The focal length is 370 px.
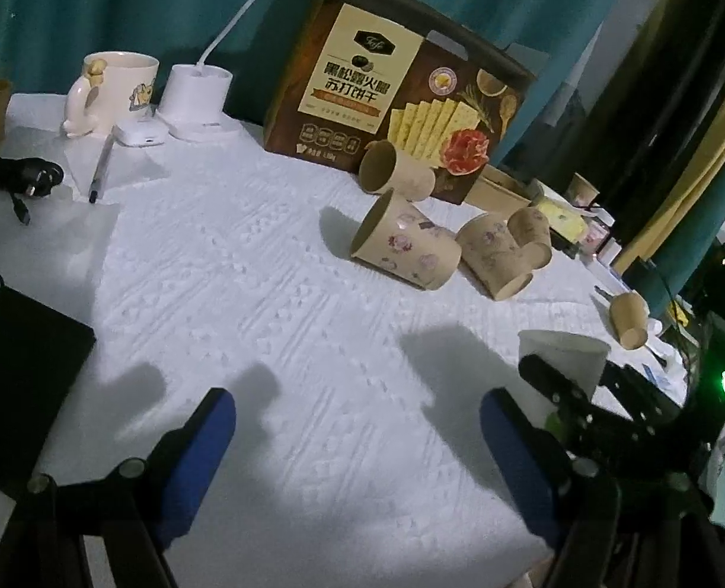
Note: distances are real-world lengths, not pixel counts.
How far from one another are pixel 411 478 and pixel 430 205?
414 mm

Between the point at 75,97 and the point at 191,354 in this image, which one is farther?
the point at 75,97

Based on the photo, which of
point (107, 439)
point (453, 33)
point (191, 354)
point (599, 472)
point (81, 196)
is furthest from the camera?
point (453, 33)

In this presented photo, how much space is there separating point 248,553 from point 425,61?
1.663 feet

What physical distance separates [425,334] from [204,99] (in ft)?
1.24

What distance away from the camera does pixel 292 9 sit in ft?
1.29

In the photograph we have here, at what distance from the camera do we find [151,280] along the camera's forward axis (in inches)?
8.49

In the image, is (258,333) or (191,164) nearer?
(258,333)

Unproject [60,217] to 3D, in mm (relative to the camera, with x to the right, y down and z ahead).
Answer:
(-232, -60, 205)

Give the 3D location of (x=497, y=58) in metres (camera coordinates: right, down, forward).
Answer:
(0.187, -0.325, 0.402)

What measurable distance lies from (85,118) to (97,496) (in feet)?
1.29

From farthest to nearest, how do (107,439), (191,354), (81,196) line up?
(81,196) → (191,354) → (107,439)

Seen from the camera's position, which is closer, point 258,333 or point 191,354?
point 191,354

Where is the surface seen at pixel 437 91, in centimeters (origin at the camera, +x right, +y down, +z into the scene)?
(10.0, -26.9, 42.5)

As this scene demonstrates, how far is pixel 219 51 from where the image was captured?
409 millimetres

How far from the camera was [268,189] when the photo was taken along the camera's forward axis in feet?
1.19

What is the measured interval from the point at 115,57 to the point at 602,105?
1.51 metres

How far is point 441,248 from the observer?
315mm

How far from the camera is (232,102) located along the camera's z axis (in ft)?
1.57

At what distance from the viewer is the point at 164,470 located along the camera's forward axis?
7.0cm

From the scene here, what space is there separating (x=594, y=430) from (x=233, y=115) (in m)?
0.59

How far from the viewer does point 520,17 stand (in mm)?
441

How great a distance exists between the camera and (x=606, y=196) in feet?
3.54
